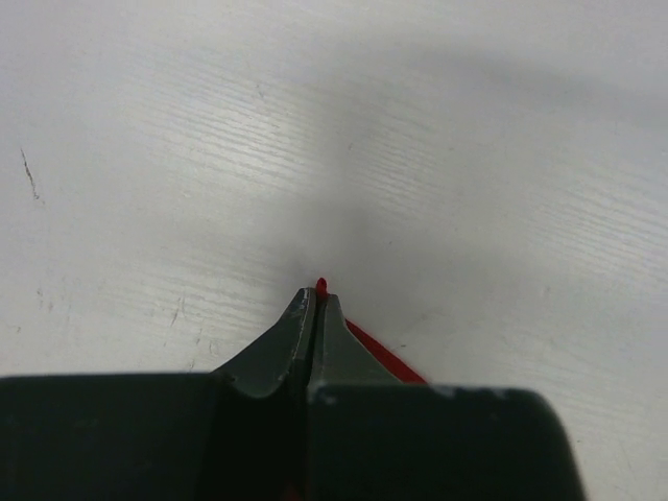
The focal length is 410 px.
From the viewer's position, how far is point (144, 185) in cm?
14.5

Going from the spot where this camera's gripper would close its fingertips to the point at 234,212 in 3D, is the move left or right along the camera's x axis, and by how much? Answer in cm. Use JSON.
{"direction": "left", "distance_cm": 3.0}

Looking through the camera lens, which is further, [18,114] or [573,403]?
[573,403]

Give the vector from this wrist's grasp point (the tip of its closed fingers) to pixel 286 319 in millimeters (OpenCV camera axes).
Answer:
(-7, 0, -38)

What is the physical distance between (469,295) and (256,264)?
0.264ft

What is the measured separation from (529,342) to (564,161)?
2.71 inches

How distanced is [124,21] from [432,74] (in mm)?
101

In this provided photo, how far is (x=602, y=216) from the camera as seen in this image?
145mm

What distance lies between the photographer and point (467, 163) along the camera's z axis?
0.464 feet

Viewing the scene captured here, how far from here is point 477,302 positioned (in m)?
0.154

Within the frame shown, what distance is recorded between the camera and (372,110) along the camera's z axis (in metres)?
0.137

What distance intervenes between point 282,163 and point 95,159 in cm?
6.6

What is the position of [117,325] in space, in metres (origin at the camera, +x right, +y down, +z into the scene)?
(-0.084, 0.027, 0.159)

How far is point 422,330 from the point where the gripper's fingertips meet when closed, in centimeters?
4.2

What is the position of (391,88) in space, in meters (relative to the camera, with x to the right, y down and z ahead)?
(0.020, -0.055, 0.135)

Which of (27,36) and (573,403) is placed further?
(573,403)

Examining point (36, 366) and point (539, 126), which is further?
point (36, 366)

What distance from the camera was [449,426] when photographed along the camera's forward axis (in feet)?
0.101

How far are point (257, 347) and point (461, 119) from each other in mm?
101

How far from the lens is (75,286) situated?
155 mm

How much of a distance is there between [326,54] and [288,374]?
0.104m

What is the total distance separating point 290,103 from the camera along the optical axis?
0.137 meters

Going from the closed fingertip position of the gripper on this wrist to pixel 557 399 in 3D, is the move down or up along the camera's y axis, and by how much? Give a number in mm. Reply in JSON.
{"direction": "down", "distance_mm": 41}

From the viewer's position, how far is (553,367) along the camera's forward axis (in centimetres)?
16.1

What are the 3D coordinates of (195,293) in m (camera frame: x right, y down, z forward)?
(-0.052, 0.015, 0.155)
